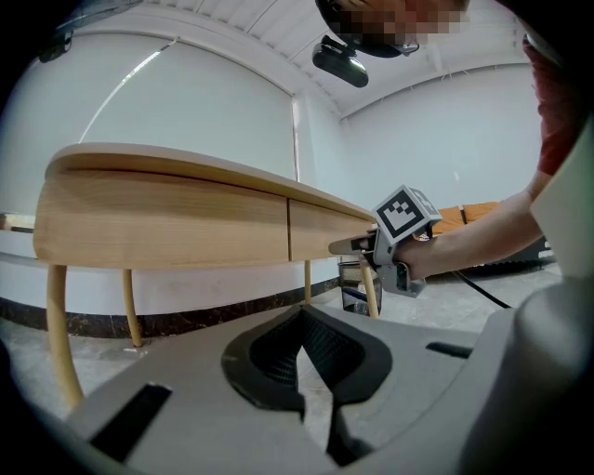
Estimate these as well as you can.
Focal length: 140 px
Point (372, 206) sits 179.2 centimeters from the camera.
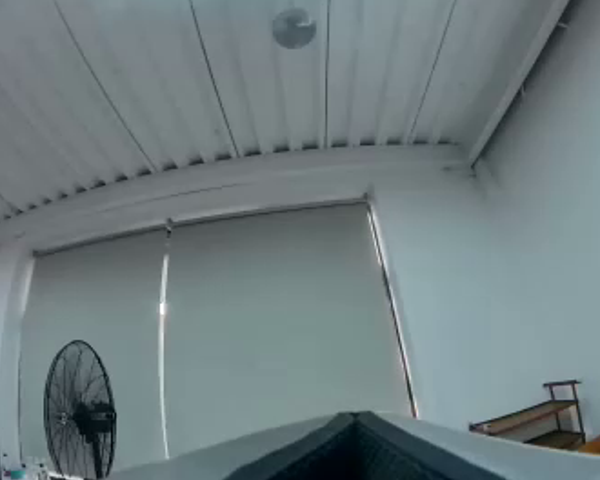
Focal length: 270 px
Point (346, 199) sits 238.0 centimeters from the camera.
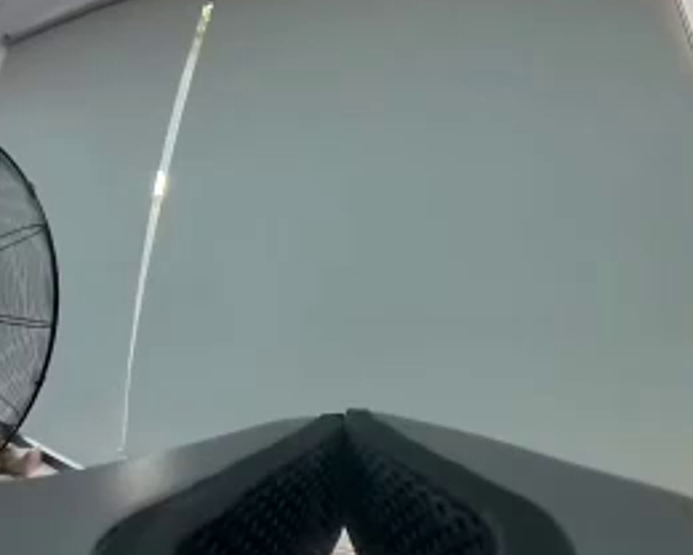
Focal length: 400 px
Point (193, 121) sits 128.5 centimeters from the camera.
